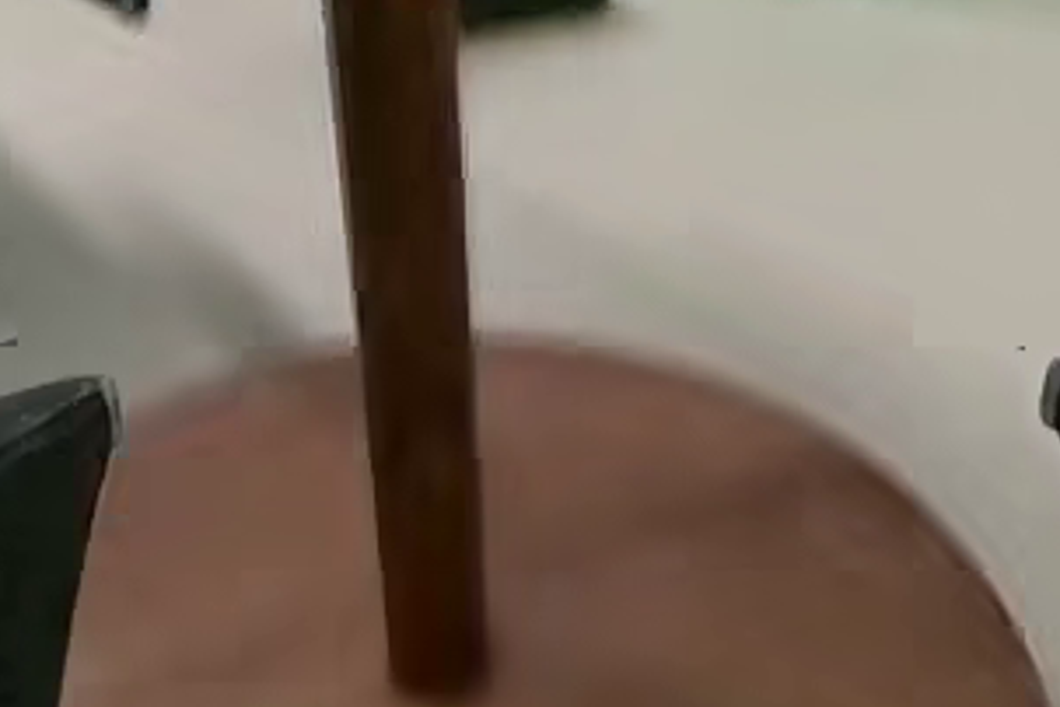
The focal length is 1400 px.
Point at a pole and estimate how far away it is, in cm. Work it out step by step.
Pixel: (386, 47)
Edge pixels: (333, 77), (455, 70)
Size in pixels = sqrt((455 - 333)^2 + (77 - 70)^2) = 122 px
Actual size: about 1.2 cm
Distance from the camera = focal length * actual size / size in pixels = 1400 * 1.2 / 122 = 13.8 cm
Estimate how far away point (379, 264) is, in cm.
14.5
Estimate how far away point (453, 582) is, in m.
0.170
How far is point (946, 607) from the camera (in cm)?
18.7
